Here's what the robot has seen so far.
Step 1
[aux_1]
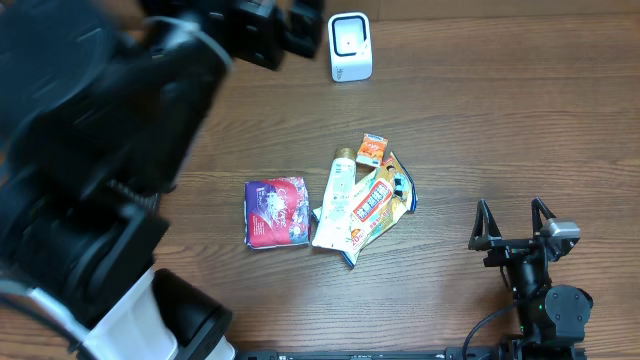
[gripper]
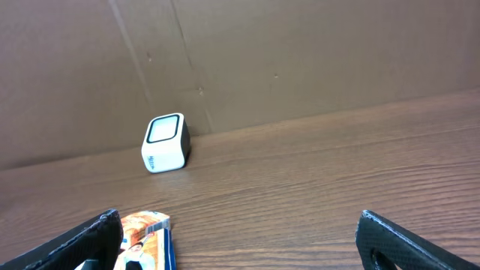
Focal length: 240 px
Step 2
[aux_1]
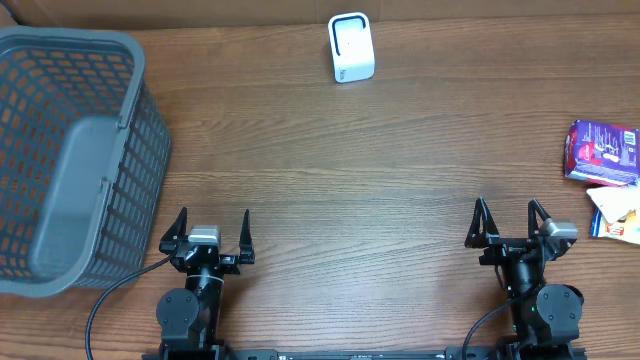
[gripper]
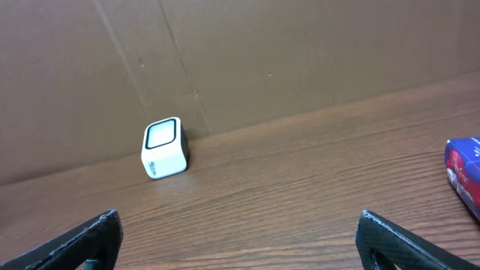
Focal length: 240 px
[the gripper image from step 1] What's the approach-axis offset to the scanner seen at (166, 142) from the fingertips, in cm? Looks like 39.0 centimetres.
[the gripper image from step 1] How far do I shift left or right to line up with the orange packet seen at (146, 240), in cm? 11.2 centimetres left, roughly.
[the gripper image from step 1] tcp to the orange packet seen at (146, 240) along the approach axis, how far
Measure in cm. 14.2 centimetres forward.
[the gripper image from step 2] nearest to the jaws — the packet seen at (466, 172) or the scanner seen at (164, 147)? It's the packet.
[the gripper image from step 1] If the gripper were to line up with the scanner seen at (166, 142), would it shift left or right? Left for the scanner seen at (166, 142).
